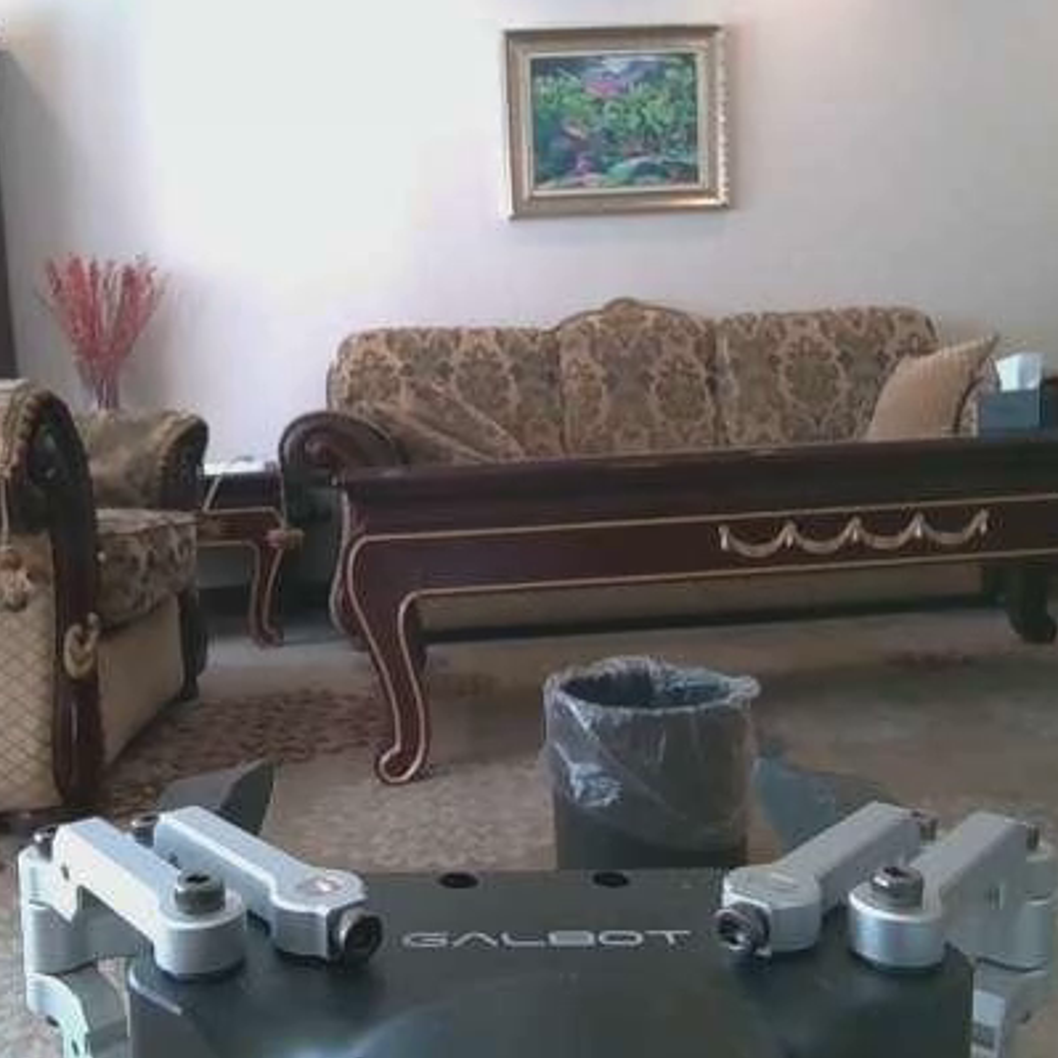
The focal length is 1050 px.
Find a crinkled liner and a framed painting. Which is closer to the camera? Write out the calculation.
Crinkled liner: at (645, 751), depth: about 106.0 cm
Framed painting: at (616, 110), depth: about 367.8 cm
Comparison: 106.0 < 367.8
Answer: crinkled liner
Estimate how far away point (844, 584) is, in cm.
287.5
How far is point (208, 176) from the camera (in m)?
3.645
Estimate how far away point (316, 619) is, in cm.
344.1
